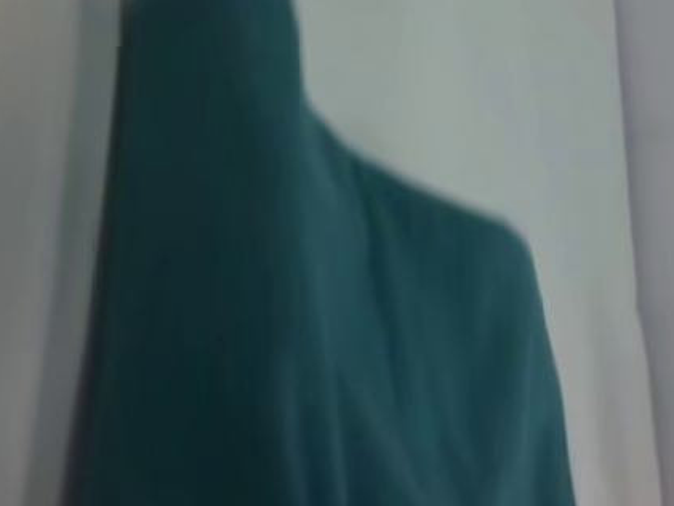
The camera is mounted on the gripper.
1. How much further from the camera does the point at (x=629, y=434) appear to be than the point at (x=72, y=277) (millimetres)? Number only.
564
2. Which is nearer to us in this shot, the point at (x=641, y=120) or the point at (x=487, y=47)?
point at (x=487, y=47)
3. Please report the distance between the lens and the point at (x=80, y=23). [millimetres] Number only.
218
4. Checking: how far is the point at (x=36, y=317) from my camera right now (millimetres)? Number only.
193
